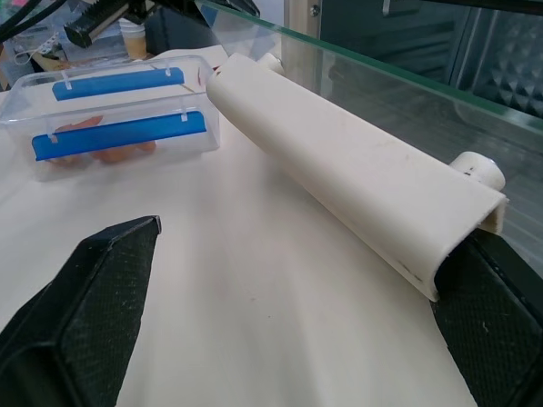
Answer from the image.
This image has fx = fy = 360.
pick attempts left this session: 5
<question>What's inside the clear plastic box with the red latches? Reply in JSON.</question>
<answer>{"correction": "the latches are blue, not red", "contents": "something orange-pink, can't tell exactly what"}</answer>
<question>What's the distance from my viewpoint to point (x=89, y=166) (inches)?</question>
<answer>13.9</answer>
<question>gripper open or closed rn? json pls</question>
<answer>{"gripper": "open"}</answer>
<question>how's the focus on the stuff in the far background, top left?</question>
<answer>a bit soft</answer>
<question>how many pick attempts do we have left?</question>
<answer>There are 5 pick attempts left this session.</answer>
